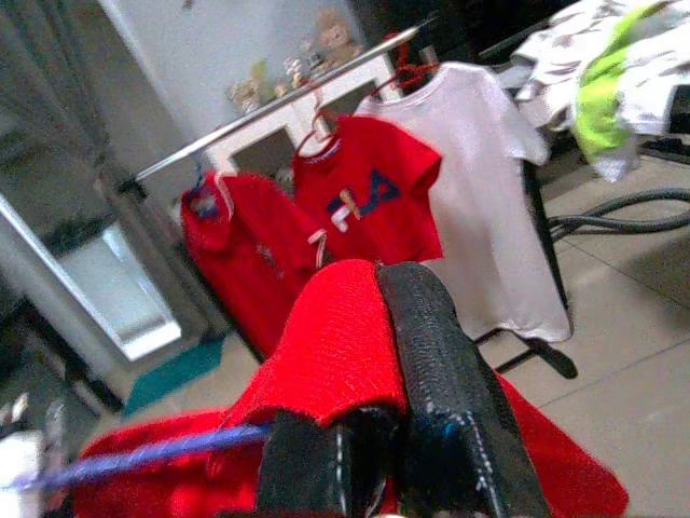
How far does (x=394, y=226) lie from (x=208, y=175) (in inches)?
16.55

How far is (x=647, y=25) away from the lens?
587mm

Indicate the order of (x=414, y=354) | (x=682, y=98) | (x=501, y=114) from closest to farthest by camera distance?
1. (x=414, y=354)
2. (x=682, y=98)
3. (x=501, y=114)

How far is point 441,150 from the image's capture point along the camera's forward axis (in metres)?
0.971

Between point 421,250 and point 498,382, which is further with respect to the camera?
point 421,250

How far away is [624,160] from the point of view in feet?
2.069

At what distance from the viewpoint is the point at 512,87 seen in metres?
0.855

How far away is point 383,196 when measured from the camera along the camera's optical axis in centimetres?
94.6

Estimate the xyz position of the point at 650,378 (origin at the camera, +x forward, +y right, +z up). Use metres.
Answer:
(0.925, 0.661, -0.266)

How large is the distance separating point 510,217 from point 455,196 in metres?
0.134

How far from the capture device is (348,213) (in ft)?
3.286

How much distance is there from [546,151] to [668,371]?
0.542 m

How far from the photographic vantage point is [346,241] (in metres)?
1.039

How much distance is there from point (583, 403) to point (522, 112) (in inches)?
25.41

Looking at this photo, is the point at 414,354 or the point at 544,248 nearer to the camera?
the point at 414,354

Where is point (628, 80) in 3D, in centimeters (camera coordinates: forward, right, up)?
(58.0, 38.4, 23.6)

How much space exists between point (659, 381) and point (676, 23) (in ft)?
2.320

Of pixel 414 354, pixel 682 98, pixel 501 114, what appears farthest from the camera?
pixel 501 114

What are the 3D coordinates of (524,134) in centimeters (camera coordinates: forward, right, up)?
(86.3, 36.2, 24.2)

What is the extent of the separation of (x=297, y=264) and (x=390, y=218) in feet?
0.764

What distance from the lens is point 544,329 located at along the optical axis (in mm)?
1112

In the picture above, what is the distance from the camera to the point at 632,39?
0.601m

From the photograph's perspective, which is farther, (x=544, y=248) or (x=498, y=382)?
(x=544, y=248)
